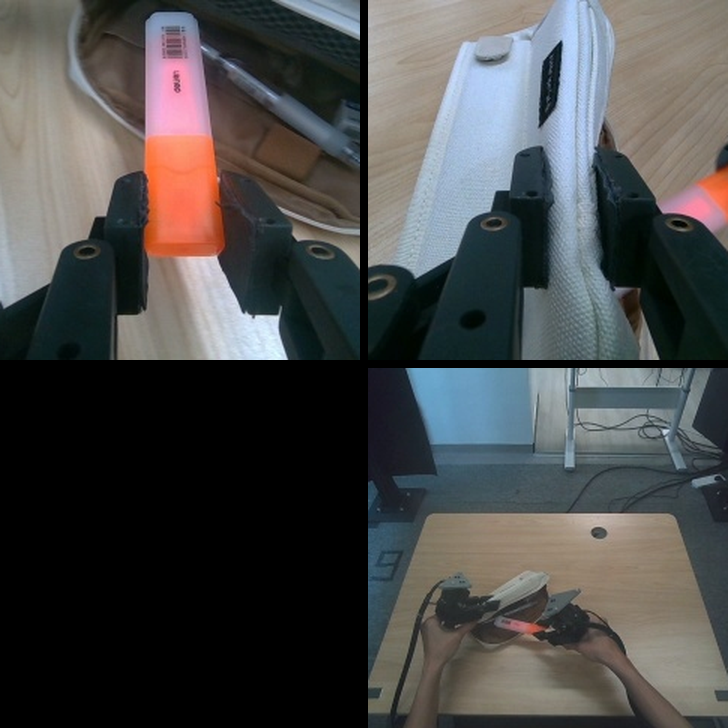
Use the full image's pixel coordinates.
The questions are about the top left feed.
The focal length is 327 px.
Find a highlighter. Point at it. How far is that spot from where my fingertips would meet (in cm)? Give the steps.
Where the fingertips would meet: at (179, 198), depth ~ 11.2 cm
Highlighter: at (179, 113), depth ~ 10.1 cm
Forward = object depth - fingertip depth = 10.1 - 11.2 = -1.1 cm
Right of the fingertips ~ -0.1 cm
Down from the fingertips ~ -2.7 cm
Total distance = sqrt(forward**2 + right**2 + down**2) = sqrt((-1.1)**2 + (-0.1)**2 + (-2.7)**2) = 2.9 cm
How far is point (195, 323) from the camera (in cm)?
14.0
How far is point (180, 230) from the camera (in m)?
0.081
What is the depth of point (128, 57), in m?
0.206
